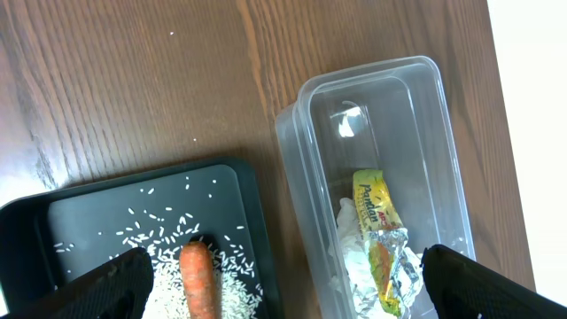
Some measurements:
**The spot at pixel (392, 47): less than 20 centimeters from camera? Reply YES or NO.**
NO

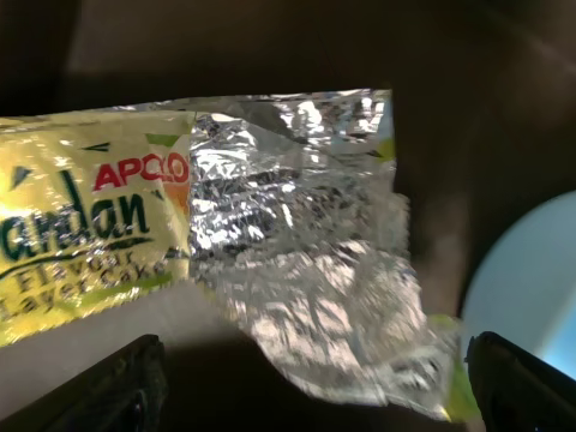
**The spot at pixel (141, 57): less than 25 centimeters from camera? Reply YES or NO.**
YES

